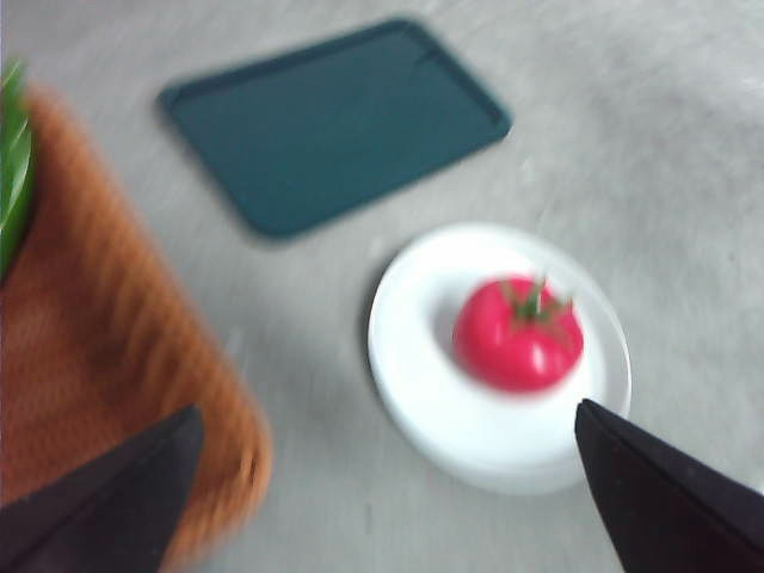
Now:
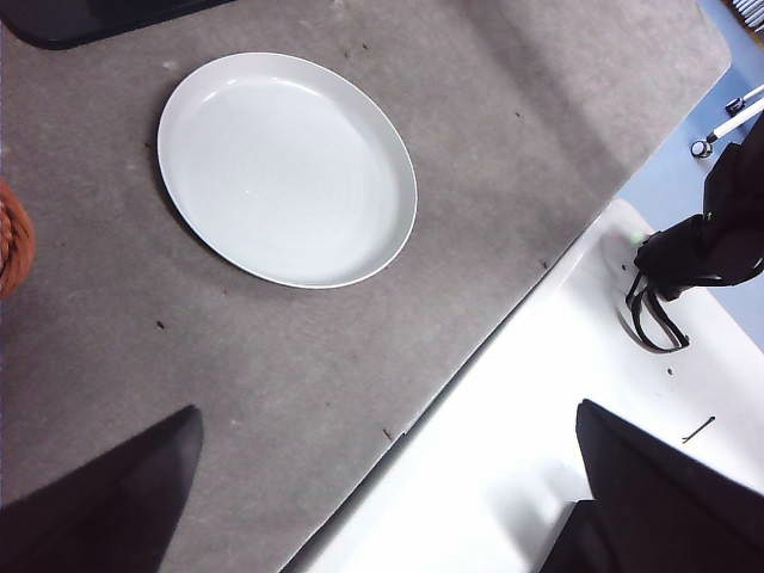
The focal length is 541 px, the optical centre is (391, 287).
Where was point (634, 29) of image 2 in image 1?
out of view
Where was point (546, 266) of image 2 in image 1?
out of view
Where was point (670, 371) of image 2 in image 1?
out of view
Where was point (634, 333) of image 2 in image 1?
out of view
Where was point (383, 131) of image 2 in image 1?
[586, 297]
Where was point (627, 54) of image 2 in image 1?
out of view
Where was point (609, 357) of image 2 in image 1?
out of view
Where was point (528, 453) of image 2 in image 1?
out of view
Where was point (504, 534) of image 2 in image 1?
out of view
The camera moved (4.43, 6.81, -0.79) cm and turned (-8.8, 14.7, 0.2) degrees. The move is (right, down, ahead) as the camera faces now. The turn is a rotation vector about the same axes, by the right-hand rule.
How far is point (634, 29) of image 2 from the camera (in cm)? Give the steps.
In image 1: out of view, so can't triangulate
Depth: about 71.0 cm
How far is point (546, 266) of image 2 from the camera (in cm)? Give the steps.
In image 1: out of view, so can't triangulate
Depth: about 48.6 cm
